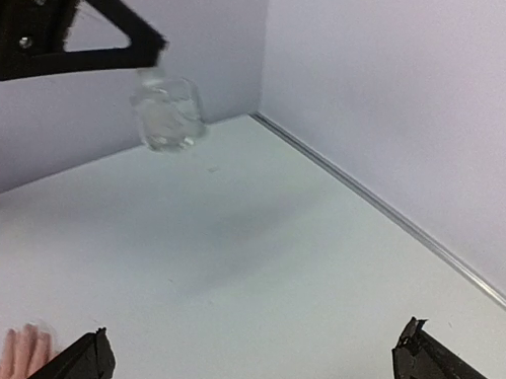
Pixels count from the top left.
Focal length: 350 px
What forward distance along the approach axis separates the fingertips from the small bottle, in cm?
10.7 cm
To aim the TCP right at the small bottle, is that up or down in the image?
up
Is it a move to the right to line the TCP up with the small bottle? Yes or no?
no
